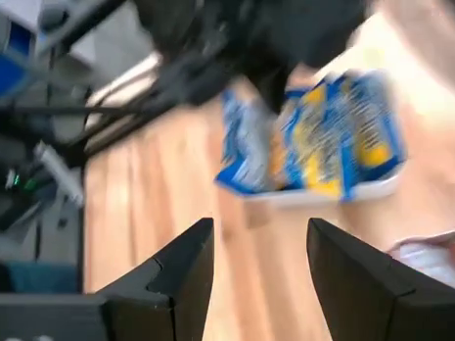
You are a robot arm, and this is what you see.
[request] If this photo were placed immediately to the right of another photo, would the blue Maruchan noodle packet at (377, 135) be closer to the join than to this photo's outer edge?
[reply] no
[request] Suppose a sheet of paper hides the photo's left half. Would most of the snack packet at (320, 170) be hidden?
[reply] no
